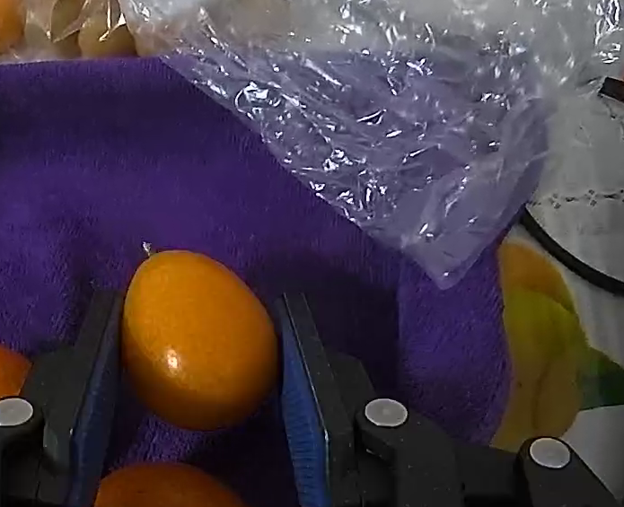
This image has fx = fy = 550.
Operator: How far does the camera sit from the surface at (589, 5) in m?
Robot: 0.113
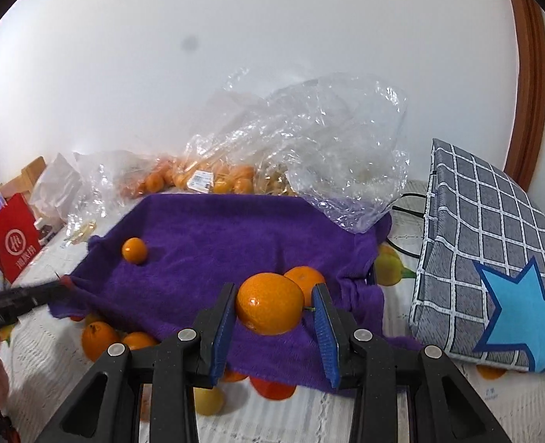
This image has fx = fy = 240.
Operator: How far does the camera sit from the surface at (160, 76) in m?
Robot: 0.407
